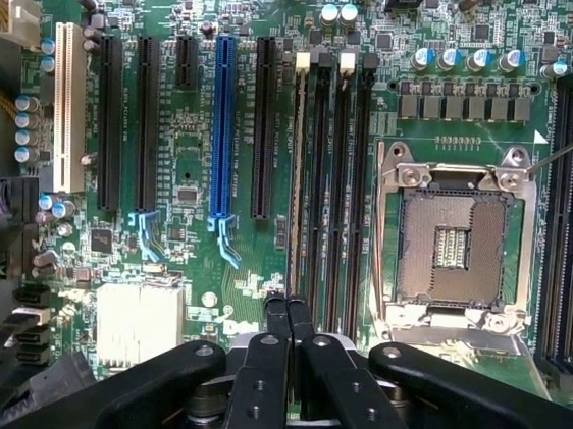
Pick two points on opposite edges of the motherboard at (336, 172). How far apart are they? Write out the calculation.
Real size ≈ 27.7 cm
Edge pixels: (22, 172), (565, 172)
Size in the image = 565 - 22 = 543 px
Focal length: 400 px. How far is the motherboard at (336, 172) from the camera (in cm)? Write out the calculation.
Depth = focal length * real size / size in the image = 400 * 27.7 / 543 = 20.4 cm
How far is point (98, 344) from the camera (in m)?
0.212
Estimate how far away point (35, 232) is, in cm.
21.9
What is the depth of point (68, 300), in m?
0.224
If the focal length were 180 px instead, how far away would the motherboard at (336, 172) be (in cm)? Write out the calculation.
Depth = focal length * real size / size in the image = 180 * 27.7 / 543 = 9.2 cm
